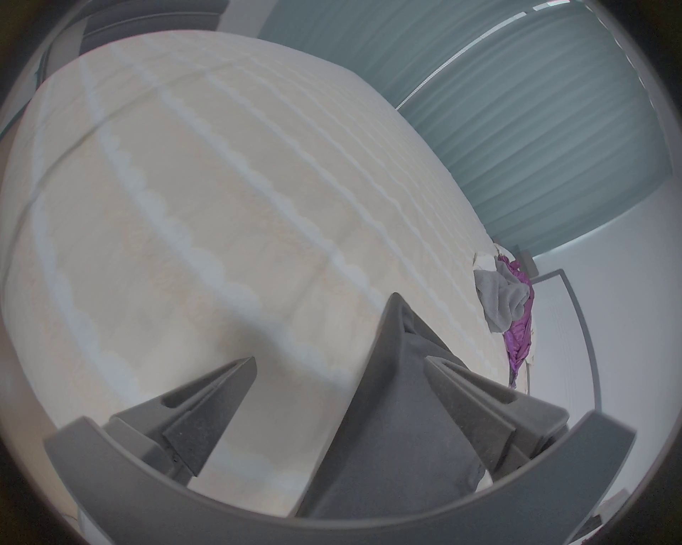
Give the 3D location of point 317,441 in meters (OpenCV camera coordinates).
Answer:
(-0.015, 0.105, 0.089)

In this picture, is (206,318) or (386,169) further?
(386,169)

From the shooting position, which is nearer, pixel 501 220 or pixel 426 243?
pixel 426 243

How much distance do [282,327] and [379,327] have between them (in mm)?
84

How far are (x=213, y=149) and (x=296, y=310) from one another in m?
0.146

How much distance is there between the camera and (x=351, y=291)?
14.8 cm

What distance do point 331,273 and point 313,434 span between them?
113 millimetres

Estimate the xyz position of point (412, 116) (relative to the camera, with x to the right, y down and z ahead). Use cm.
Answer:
(52.5, -114.4, 103.7)

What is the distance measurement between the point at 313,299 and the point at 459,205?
771mm

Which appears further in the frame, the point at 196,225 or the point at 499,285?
the point at 499,285

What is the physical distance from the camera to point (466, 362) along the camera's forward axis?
0.776 ft

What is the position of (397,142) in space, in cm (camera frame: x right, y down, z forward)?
(15.6, -36.0, 42.9)

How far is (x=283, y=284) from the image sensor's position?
0.117 metres

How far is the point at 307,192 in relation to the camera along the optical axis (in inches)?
6.23

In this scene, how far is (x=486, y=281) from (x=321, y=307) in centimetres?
43.9

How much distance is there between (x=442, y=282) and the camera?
0.855 feet

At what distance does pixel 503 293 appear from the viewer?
352mm

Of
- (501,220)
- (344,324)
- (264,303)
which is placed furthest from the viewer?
(501,220)

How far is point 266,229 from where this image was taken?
0.123 m

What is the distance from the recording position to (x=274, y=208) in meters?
0.132

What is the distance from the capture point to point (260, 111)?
0.161m

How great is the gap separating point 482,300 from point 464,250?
13.2 centimetres

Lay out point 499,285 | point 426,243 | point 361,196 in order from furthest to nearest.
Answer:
point 499,285
point 426,243
point 361,196
